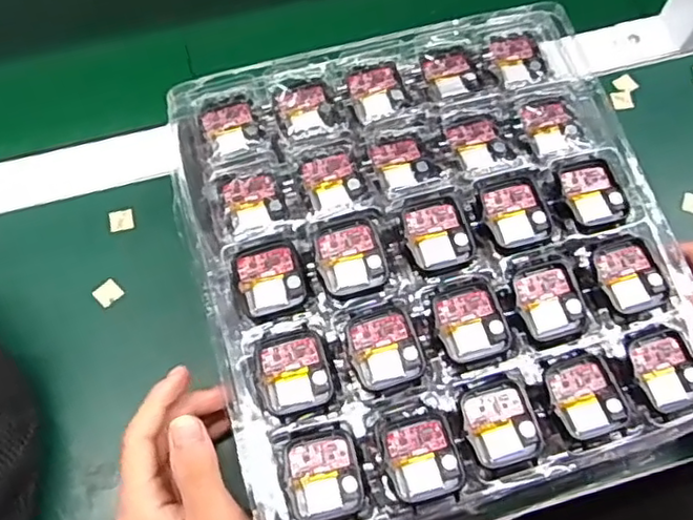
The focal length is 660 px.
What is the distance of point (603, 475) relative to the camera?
1.359ft

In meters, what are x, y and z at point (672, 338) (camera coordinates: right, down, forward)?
(0.184, 0.044, 0.360)

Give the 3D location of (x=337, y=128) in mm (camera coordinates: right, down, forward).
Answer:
(-5, -83, 416)

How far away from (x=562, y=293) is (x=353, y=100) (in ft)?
0.594

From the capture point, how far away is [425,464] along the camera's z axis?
1.097ft

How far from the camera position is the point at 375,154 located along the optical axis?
41.2 cm

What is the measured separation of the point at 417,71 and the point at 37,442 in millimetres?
344

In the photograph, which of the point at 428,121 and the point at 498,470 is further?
the point at 428,121

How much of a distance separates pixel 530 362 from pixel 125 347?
0.279 m

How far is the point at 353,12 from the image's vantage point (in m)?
1.008

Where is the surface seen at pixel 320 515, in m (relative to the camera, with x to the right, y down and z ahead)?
(-0.013, 0.128, 0.328)

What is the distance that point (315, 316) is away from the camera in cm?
36.4

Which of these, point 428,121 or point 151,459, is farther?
point 428,121

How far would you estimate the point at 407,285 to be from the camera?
0.368 meters

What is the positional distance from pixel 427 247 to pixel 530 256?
6.0cm

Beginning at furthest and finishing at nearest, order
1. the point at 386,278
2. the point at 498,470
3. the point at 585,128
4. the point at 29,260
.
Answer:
the point at 29,260 → the point at 585,128 → the point at 386,278 → the point at 498,470

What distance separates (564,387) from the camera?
34.9 centimetres

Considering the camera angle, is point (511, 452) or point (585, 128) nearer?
point (511, 452)

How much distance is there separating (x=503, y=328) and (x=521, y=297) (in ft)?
0.070

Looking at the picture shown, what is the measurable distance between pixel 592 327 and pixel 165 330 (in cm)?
29.0

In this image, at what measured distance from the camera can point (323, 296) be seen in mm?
369

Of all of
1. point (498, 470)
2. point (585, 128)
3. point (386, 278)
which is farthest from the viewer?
point (585, 128)

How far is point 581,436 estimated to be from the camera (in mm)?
340
